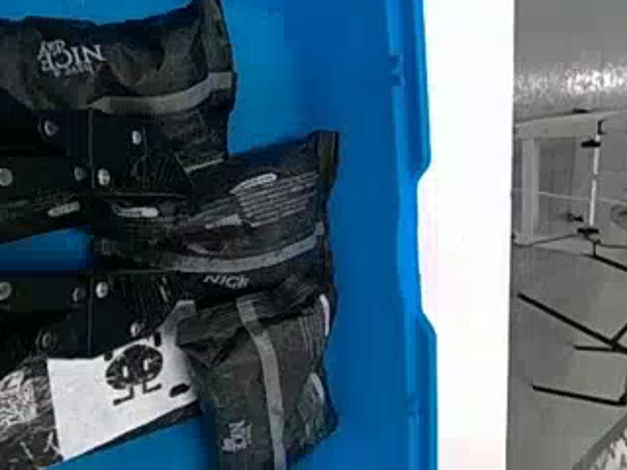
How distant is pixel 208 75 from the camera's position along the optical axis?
192mm

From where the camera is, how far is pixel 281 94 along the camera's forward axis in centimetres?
23.7

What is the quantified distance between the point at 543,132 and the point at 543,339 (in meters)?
1.368

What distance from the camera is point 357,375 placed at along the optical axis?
0.266m

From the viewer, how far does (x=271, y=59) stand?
0.231 m

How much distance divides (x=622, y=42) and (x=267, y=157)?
2.542 meters

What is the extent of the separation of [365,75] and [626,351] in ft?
5.700

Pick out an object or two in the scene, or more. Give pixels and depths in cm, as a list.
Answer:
- black packet [249,210]: 20.8 cm
- white label [116,386]: 21.0 cm

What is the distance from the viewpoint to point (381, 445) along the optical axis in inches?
10.33

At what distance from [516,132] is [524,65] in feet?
2.576

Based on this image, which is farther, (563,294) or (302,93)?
(563,294)

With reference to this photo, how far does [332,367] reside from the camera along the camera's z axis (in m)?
0.285

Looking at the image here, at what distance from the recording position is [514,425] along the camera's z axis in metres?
1.979

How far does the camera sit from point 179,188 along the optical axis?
176mm

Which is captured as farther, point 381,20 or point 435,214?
point 435,214

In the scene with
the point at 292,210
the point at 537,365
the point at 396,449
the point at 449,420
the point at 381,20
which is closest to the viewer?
the point at 381,20

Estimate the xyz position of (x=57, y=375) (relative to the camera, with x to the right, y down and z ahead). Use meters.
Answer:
(-0.116, 0.063, 0.193)

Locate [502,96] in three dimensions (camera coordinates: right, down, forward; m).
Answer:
(0.158, -0.116, 0.350)
